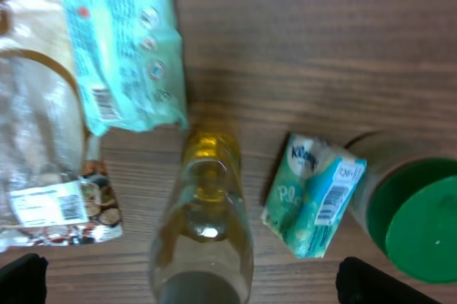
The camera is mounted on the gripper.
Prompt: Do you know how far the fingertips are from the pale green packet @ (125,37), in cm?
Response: 15.2 centimeters

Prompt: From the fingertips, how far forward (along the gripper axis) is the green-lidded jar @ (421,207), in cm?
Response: 5.4 centimeters

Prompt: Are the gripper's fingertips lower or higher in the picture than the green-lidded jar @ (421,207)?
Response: lower

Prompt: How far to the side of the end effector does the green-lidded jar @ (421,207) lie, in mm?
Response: 112 millimeters right

